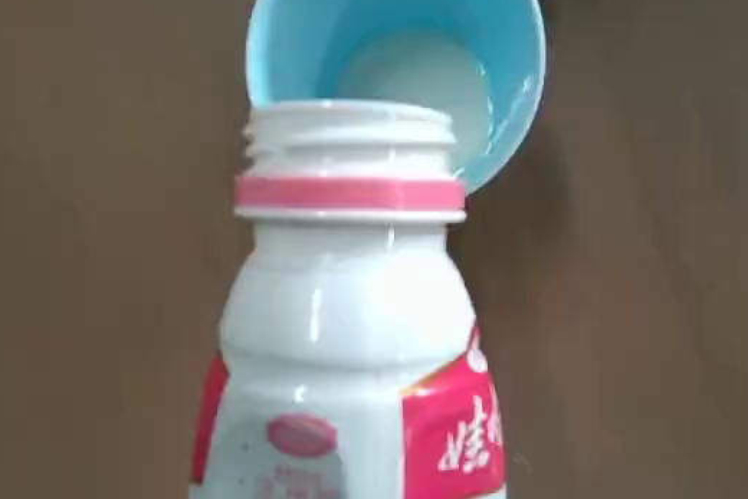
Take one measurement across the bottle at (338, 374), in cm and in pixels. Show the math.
True size ≈ 4.6 cm
Opposite edges: (209, 374), (488, 374)
Size in the image = 488 - 209 = 279 px
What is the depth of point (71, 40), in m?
0.225
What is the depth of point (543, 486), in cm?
23.7
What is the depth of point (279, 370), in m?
0.085
